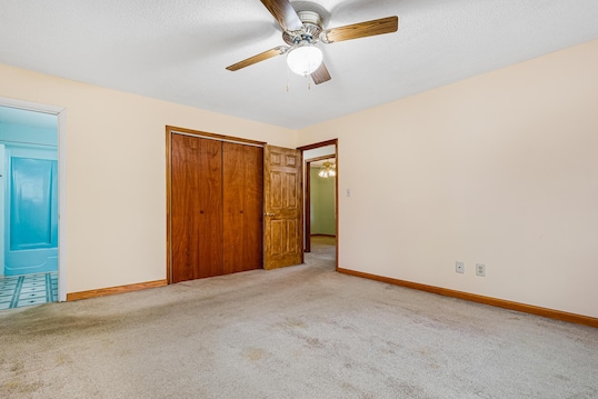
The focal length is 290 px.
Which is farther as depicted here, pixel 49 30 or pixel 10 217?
pixel 10 217

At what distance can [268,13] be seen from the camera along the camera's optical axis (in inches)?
84.1

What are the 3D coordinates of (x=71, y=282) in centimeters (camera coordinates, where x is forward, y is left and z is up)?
(296, 251, -92)

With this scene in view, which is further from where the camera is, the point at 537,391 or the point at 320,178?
the point at 320,178

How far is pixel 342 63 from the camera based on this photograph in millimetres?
2910

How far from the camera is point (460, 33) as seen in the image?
8.26 feet

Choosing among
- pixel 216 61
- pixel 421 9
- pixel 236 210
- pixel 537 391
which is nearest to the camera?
pixel 537 391

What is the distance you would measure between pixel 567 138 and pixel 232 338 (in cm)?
339

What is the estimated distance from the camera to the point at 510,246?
3.08 metres

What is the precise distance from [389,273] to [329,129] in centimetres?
244

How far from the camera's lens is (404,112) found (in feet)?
13.0

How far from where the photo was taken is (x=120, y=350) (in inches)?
76.2

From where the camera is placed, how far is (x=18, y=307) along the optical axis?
2760 millimetres

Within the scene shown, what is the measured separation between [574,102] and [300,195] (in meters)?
3.59

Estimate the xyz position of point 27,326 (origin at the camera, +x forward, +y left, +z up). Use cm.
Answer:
(229, 236, -110)

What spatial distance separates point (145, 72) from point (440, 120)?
11.0 ft

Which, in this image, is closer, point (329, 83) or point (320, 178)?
point (329, 83)

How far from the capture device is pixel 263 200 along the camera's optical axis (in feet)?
15.8

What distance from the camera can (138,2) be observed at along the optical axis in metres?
1.96

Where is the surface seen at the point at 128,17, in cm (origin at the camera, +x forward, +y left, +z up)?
(209, 127, 134)

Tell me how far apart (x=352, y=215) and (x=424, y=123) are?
5.16 ft

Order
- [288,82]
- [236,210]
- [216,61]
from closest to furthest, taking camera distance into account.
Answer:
[216,61] < [288,82] < [236,210]

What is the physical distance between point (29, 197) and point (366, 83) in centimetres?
595
